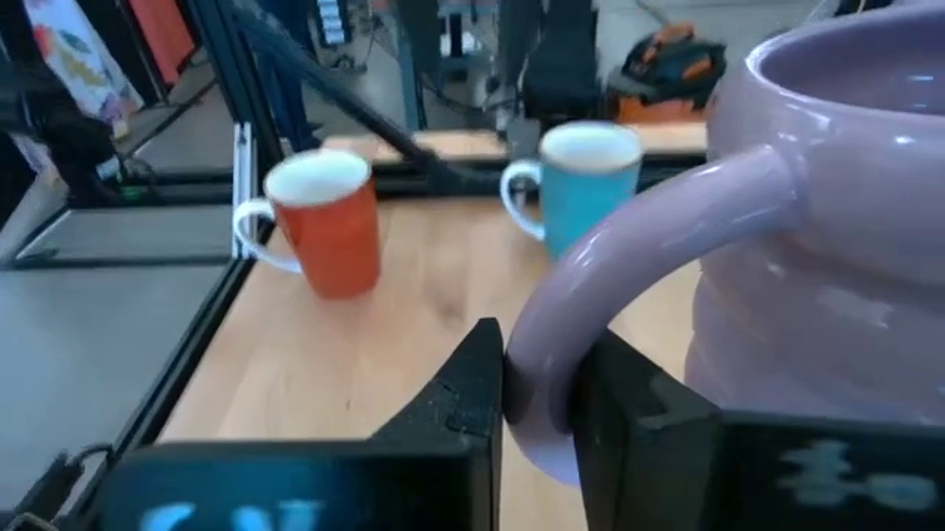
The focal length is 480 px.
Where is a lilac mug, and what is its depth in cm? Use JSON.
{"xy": [808, 211], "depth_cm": 7.1}
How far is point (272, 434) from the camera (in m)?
0.360
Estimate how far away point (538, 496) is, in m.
0.316
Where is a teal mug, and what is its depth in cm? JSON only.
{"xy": [585, 171], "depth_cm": 41.3}
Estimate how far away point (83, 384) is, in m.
1.456
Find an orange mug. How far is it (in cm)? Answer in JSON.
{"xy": [319, 201], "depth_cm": 39.3}
